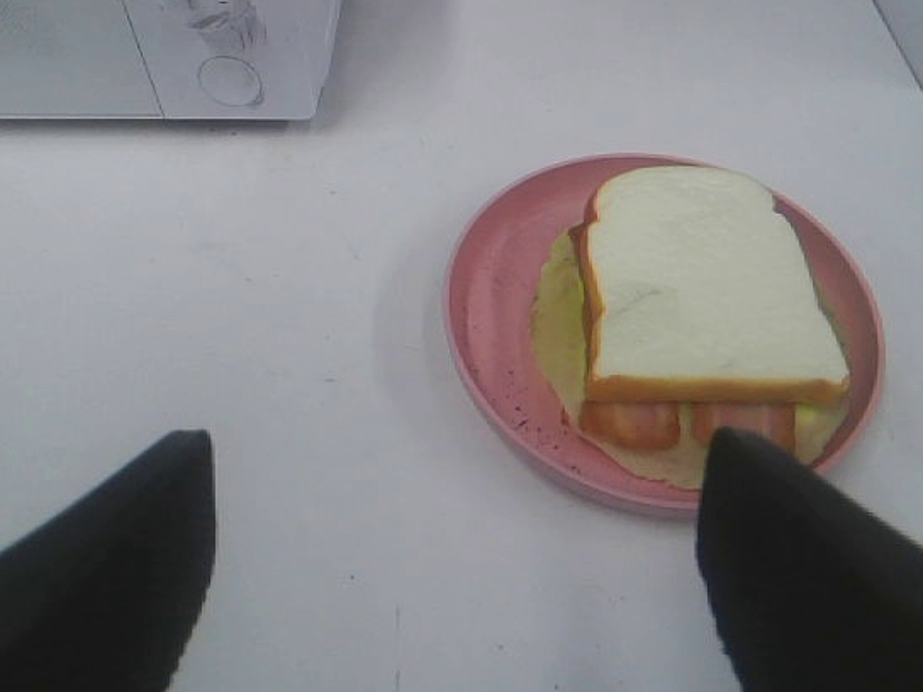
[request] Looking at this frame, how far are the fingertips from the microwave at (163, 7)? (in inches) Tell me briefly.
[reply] 16.3 in away.
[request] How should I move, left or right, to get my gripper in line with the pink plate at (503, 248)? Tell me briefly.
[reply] Should be right.
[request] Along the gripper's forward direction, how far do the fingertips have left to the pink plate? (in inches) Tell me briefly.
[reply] 13.2 in from the fingertips.
